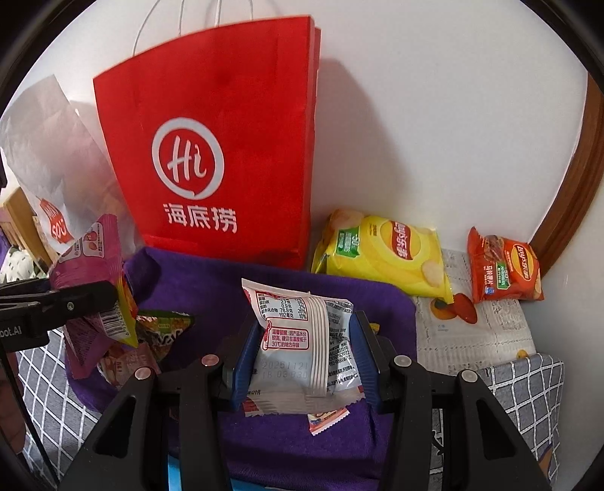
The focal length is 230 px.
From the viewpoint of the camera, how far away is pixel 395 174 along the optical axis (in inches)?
10.98

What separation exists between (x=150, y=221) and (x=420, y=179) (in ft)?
1.168

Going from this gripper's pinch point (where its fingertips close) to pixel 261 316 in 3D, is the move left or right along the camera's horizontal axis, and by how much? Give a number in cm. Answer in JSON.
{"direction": "left", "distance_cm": 2.2}

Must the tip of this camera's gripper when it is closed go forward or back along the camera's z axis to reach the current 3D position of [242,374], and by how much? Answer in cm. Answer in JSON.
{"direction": "back", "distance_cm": 5.4}

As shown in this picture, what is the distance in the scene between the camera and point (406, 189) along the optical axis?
0.961 feet

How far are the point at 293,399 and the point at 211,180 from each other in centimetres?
18.4

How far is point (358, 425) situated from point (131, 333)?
0.632 feet

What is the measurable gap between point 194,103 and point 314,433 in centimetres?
28.5

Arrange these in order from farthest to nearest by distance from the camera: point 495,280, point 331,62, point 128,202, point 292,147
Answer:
point 495,280, point 128,202, point 331,62, point 292,147

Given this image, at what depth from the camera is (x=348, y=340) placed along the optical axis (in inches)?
4.28

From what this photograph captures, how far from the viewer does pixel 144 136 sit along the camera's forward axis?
158mm

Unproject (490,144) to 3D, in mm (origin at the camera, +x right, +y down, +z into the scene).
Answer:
(252, -155, 217)

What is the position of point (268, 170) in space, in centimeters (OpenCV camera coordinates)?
(-3.1, -6.9, 17.6)

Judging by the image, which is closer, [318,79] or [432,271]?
[318,79]

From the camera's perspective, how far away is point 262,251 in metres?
0.241

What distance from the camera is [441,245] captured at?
34.8cm

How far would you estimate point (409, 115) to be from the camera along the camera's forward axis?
0.721 ft

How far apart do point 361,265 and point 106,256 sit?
0.244 m

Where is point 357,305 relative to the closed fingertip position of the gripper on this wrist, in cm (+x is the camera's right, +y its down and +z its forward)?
(5.3, 1.5, 11.2)

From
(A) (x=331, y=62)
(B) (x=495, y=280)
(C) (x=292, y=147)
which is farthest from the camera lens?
(B) (x=495, y=280)

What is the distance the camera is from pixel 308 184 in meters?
0.212

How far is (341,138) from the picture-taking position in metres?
0.255

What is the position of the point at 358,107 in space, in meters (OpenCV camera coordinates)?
(0.059, -0.173, 0.224)

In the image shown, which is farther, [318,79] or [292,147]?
[318,79]

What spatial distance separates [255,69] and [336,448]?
0.964 feet

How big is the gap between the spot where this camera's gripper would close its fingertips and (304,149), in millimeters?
120

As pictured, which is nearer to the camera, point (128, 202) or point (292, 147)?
point (292, 147)
